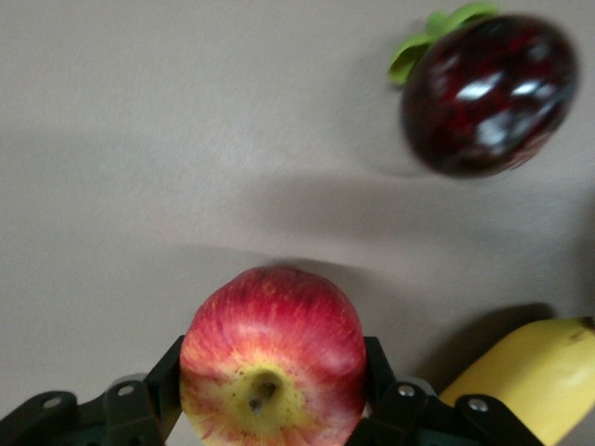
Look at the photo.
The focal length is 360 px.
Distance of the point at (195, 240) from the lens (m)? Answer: Roughly 0.193 meters
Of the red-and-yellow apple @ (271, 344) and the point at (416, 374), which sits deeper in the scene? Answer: The point at (416, 374)
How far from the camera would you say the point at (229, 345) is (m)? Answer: Roughly 0.121 meters
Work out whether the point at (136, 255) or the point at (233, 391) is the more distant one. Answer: The point at (136, 255)
